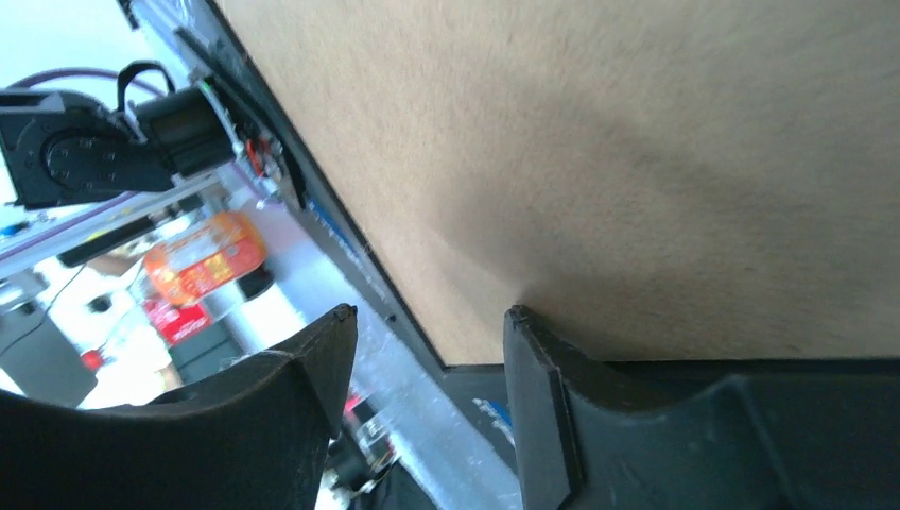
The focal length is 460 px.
(1) Looking at this photo, what's the depth of the brown backing board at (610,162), in inches? Just the number.
Solution: 3.9
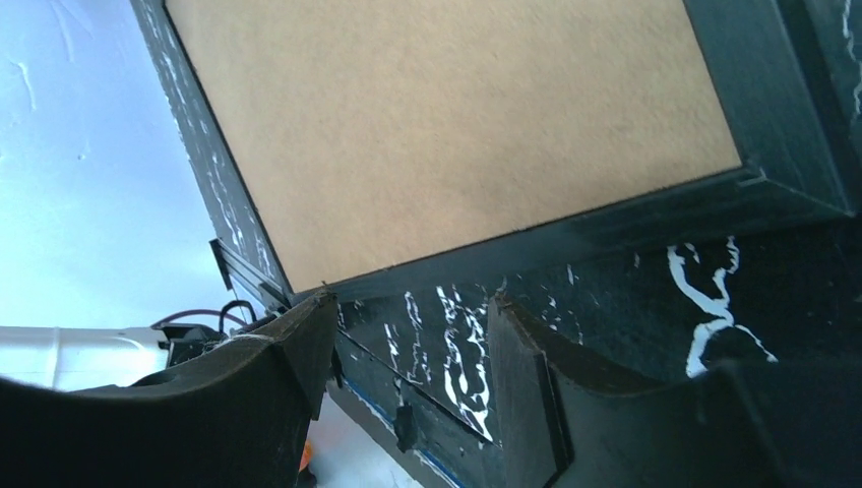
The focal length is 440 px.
(2) Looking at this photo, what's the depth of the brown backing board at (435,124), in inches? Just the number.
Solution: 7.6
